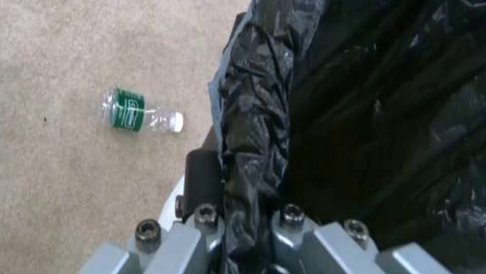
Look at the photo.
* **width of the green label in scene:** 0.049 m
